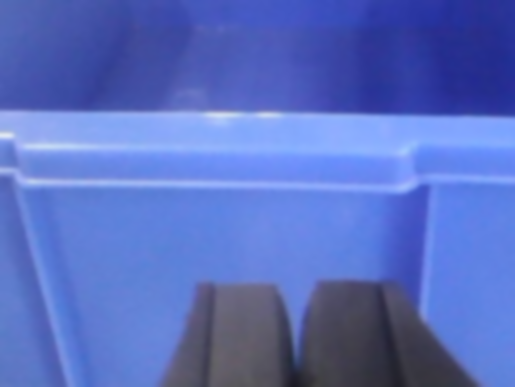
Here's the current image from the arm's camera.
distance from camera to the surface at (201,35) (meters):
0.683
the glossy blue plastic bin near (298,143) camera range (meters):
0.236
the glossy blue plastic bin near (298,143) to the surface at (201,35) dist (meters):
0.469
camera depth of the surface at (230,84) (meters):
0.610
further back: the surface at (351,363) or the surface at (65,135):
surface at (65,135)
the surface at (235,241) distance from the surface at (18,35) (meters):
0.267
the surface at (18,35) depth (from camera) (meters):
0.472
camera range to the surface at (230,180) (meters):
0.242
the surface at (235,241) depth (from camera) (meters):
0.272
